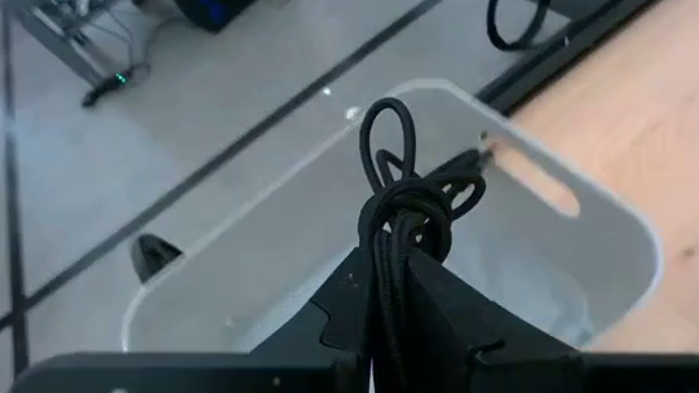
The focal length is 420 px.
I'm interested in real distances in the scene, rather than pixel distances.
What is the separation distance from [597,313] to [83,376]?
223mm

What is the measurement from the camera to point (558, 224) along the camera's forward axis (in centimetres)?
22.9

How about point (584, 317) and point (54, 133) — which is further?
point (54, 133)

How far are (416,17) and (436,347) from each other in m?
1.752

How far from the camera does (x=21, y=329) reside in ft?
4.967

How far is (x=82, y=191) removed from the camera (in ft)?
5.939

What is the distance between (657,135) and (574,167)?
5.8cm

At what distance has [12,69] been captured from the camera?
8.963ft

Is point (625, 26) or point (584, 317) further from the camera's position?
point (625, 26)

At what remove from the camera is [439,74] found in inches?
57.50

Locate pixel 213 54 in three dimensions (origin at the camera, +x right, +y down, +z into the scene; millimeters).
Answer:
(-648, -675, 1995)

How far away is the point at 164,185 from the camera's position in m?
1.643

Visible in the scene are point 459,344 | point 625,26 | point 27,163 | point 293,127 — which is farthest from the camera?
point 27,163

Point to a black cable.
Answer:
(407,203)

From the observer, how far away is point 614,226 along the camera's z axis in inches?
8.56

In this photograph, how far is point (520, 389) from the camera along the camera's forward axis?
0.149 ft

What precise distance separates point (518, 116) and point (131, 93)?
2208 mm

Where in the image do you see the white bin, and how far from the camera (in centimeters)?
(602, 243), 21.6 centimeters

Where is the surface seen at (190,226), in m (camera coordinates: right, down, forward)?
(-0.568, 0.109, 1.490)
